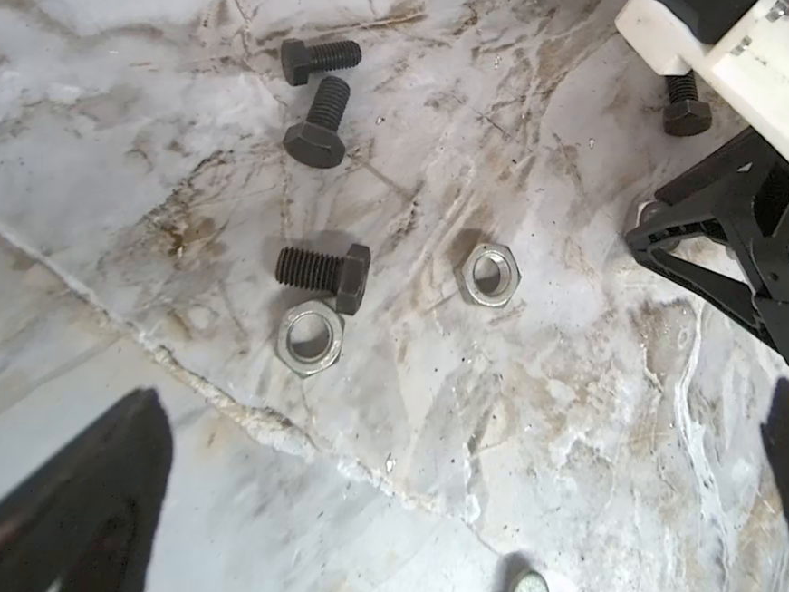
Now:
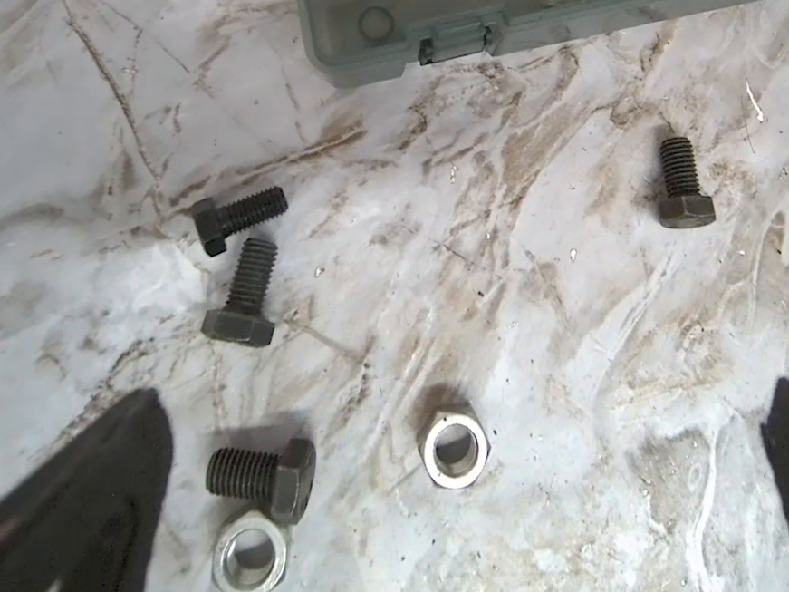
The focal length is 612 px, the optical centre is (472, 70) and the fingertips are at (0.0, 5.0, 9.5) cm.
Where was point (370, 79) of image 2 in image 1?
out of view
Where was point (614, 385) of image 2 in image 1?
[620, 253]
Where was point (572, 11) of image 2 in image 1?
out of view
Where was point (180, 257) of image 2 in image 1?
[262, 88]
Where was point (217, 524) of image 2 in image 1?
[277, 314]
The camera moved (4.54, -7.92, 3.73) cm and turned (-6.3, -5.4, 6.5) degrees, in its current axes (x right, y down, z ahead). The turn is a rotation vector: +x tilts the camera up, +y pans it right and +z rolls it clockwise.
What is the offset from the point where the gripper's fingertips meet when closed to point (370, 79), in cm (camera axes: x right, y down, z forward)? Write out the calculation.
Same point in image 1: out of view, so can't triangulate
Depth ≈ 24.4 cm
Right of the camera = (x - centre x) × depth / focal length = (370 - 472) × 24.4 / 612 = -4.1 cm
Down from the camera = (y - centre y) × depth / focal length = (79 - 70) × 24.4 / 612 = 0.4 cm
Offset = (right, down, depth) - fingertips = (-4.1, 0.4, 24.4) - (0.0, 5.0, 9.5) = (-4.1, -4.6, 14.9) cm
Is that point where the fingertips would close? no
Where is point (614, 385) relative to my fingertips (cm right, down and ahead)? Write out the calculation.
Same point in image 1: (620, 253)
Lens distortion: small
With the camera's turn undone = (620, 253) rotated by (6.3, 5.4, -6.5) degrees = (694, 165)
Disparity in y = 165 - 385 = -220 px
Pixels from centre = 165 - 70 = 95 px
Depth = (focal length × move down - pixels from centre × move ahead) / disparity = (612 × (-7.92) - 95 × 3.73) / (-220) = (-4847.04 - 354.35) / (-220) = -5201.39 / (-220) = 23.6 cm
Right of the camera ≈ 5.5 cm
Down from the camera ≈ 11.4 cm
Offset = (right, down, depth) - fingertips = (5.5, 11.4, 23.6) - (0.0, 5.0, 9.5) = (5.5, 6.4, 14.1) cm
Is that point where the fingertips would close? no
